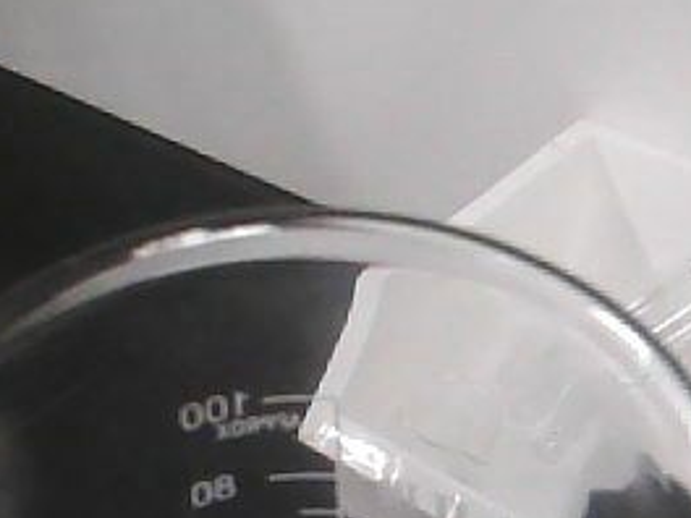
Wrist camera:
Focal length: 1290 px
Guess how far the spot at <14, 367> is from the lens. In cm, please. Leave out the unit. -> 10.3
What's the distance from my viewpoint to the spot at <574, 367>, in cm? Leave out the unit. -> 11.1
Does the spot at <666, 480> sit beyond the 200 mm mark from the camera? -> no
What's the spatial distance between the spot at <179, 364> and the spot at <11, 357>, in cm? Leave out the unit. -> 1.6
